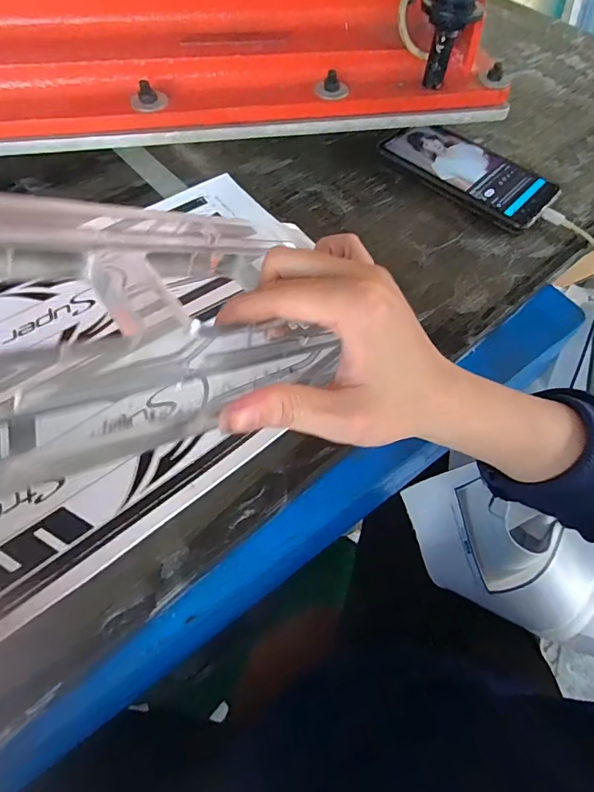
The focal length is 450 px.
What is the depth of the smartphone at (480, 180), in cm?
42.2
